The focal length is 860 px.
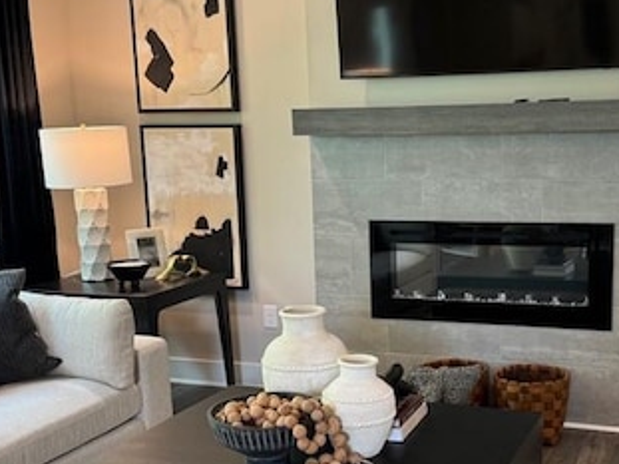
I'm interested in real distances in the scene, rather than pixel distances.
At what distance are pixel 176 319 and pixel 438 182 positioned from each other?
169 cm

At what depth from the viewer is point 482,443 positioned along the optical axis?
7.37ft

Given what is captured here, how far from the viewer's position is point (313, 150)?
160 inches

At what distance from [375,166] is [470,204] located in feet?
1.58

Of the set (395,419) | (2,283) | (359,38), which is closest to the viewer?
(395,419)

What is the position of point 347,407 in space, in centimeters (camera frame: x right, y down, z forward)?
(10, 44, 213)

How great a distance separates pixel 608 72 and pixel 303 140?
1.48 meters

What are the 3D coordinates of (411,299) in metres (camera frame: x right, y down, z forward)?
(0.48, 0.32, 3.98)

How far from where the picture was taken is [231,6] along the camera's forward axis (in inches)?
169

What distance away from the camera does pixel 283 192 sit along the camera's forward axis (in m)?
4.31

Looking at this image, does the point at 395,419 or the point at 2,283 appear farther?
the point at 2,283

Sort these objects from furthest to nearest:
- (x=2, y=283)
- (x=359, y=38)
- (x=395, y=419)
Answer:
1. (x=359, y=38)
2. (x=2, y=283)
3. (x=395, y=419)

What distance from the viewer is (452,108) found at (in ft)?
11.8

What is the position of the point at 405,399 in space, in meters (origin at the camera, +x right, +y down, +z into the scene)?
(0.27, 0.47, 2.38)

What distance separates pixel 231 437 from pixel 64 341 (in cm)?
136

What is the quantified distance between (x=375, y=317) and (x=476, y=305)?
50 cm

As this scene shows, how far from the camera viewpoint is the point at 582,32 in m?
3.39

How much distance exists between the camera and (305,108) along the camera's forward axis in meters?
4.07

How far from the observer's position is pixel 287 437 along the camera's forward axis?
6.78 ft

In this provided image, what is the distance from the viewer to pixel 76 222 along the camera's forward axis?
4574mm

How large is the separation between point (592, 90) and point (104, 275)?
2.35m
